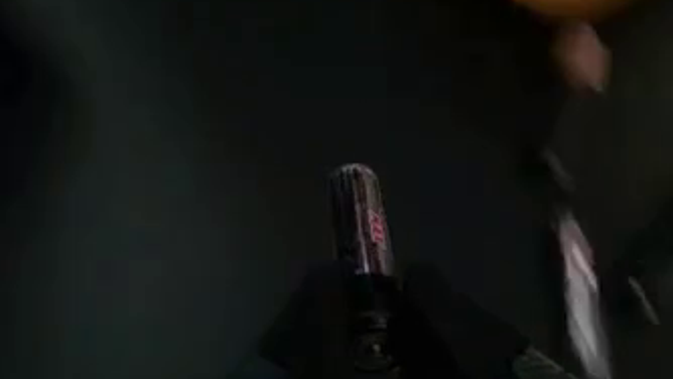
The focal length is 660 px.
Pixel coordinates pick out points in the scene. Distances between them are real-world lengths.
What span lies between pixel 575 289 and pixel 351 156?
8.1 centimetres

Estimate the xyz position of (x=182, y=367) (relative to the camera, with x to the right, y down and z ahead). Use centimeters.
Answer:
(-4.8, 5.5, 20.0)

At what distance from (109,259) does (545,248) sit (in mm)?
139

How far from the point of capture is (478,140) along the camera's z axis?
0.733 feet

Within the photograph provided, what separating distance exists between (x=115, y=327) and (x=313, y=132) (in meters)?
0.09

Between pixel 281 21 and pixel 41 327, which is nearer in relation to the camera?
pixel 41 327

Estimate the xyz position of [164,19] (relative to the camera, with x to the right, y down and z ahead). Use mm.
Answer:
(-63, -62, 233)

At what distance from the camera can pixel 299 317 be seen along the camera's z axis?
0.08 metres

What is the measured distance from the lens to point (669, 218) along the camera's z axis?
0.22 meters

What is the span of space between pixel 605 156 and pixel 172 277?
0.15m

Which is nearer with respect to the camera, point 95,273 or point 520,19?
point 95,273

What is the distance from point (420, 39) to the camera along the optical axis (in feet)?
0.77

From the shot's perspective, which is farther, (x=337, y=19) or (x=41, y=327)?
(x=337, y=19)

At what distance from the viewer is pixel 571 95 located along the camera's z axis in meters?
0.23

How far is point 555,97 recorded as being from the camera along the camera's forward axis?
0.23 m

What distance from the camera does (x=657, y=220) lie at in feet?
0.71

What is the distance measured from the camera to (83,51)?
0.23m
